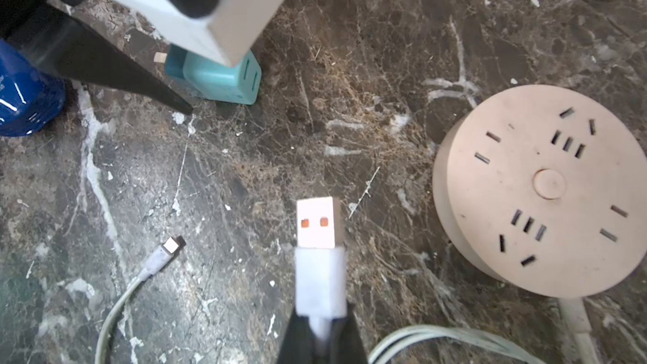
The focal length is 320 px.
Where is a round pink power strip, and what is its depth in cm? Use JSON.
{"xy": [546, 192], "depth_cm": 15.8}
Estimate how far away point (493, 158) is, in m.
0.165
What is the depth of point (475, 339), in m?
0.172
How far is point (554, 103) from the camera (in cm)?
16.8
